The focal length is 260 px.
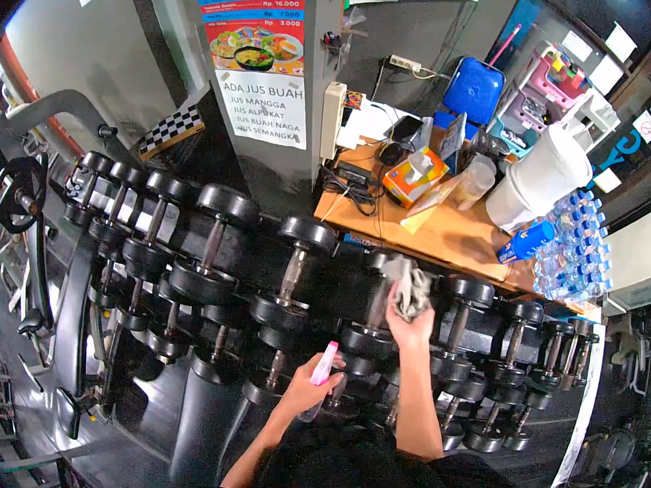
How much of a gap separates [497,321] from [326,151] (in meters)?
0.694

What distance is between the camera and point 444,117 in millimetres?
1507

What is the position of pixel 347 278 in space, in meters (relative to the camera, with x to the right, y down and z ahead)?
(0.054, 0.086, 0.646)

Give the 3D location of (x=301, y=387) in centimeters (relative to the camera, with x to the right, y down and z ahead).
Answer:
(-4.4, 24.5, 39.9)

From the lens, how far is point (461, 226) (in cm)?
76.6

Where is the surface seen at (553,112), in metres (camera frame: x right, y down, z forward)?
(1.468, -0.894, 1.049)

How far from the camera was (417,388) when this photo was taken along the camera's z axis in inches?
14.70

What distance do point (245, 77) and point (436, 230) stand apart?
0.675 metres

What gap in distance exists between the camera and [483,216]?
785mm

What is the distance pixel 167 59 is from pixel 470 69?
1.627 metres

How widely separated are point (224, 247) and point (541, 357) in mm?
1019

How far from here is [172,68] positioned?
2.258 ft

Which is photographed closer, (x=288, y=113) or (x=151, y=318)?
(x=288, y=113)

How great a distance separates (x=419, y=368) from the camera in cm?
38.9

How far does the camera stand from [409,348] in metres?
0.405

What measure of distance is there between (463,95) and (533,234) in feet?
3.998

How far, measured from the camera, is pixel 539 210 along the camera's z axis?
620mm

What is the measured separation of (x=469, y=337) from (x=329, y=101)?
0.707 m

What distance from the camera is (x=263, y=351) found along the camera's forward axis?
2.670 ft
